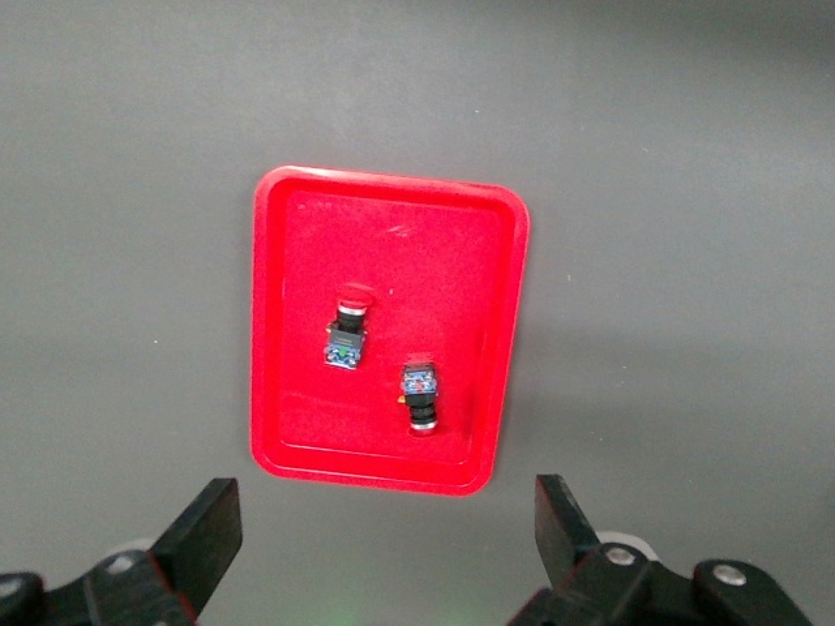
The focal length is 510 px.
Does the red tray fit in 20 inches of space side to side? Answer in JSON.
Answer: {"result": true}
Report the depth value at the red tray. Measure in inches. Answer in JSON.
Answer: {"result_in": 20.1}
